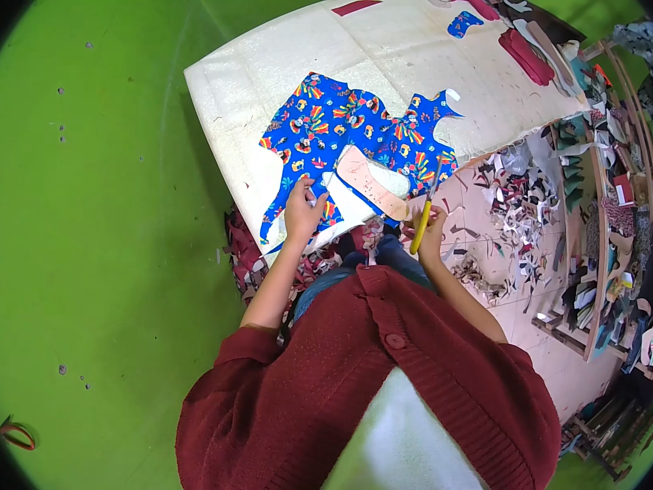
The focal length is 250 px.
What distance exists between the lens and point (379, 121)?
47.1cm

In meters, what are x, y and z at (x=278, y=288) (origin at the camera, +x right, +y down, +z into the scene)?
(-0.076, 0.068, 0.390)

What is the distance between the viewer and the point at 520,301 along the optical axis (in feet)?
3.816

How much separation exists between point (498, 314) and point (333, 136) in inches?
56.05

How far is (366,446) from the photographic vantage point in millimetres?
137

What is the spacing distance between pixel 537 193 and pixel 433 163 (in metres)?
1.200

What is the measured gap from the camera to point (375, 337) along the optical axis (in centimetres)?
23.5

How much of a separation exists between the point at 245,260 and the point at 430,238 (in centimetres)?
92.3

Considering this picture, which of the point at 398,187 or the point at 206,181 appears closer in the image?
the point at 398,187

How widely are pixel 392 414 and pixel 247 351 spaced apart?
0.708 feet

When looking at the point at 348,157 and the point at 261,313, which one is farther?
the point at 348,157

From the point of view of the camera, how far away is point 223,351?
1.030 feet

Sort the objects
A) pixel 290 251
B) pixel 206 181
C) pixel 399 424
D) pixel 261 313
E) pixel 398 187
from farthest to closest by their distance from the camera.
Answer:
pixel 206 181, pixel 398 187, pixel 290 251, pixel 261 313, pixel 399 424

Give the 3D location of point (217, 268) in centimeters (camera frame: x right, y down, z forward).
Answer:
(-46.5, 9.9, 99.5)

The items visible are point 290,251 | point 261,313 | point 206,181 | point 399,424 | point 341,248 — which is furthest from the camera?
point 341,248

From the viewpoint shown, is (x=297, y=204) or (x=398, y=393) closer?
(x=398, y=393)

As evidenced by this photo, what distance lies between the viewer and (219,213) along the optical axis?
1059mm

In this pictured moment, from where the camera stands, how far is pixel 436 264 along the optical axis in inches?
16.19

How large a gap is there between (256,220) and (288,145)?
0.170 meters

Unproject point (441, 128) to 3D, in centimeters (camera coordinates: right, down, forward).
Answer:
(25.1, -25.8, 47.1)

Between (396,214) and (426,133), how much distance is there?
0.192 meters

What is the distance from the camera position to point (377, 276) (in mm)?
359

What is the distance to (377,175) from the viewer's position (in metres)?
0.486
